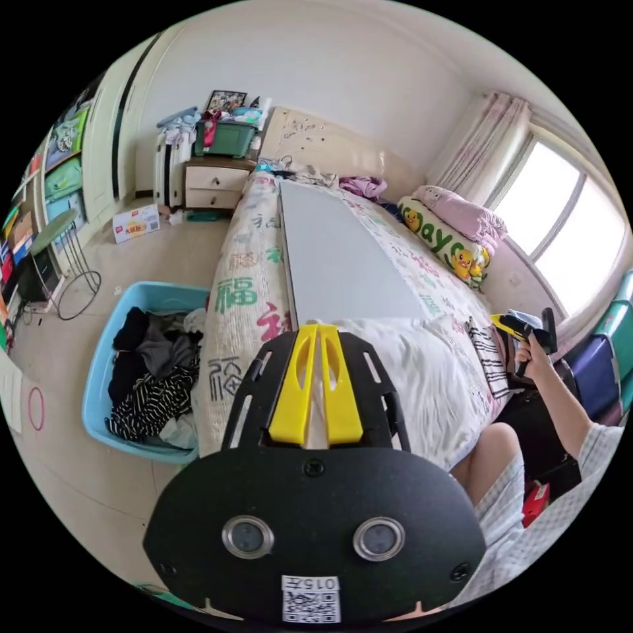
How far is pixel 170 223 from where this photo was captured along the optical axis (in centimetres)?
146.9

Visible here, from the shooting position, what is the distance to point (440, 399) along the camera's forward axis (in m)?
0.446

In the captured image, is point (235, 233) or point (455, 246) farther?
point (455, 246)

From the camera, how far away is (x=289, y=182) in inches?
57.35

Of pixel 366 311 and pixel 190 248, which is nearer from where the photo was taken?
pixel 366 311

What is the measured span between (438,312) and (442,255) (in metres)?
1.225

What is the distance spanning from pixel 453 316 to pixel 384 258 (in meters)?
0.530

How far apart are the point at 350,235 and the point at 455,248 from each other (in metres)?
1.299

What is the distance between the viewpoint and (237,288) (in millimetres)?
507

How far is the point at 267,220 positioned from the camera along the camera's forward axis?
83.1 centimetres

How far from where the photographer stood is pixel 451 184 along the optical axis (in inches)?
72.73

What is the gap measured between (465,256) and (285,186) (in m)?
1.779

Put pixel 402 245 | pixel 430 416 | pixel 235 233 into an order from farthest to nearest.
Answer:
pixel 402 245 → pixel 235 233 → pixel 430 416

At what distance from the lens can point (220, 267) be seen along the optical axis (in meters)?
0.574

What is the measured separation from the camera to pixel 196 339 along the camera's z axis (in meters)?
0.802

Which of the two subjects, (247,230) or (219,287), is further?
(247,230)

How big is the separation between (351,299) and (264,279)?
0.293m

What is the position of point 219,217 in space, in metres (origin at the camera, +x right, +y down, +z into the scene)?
(-1.111, -1.190, 1.722)

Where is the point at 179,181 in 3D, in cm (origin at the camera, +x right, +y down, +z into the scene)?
(-150.4, -152.9, 130.2)

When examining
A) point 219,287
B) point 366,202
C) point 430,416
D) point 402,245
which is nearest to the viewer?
point 430,416

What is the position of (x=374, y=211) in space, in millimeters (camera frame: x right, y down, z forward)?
(627, -1224, 1782)

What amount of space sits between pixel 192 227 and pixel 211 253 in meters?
0.584

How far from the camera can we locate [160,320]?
0.734 metres
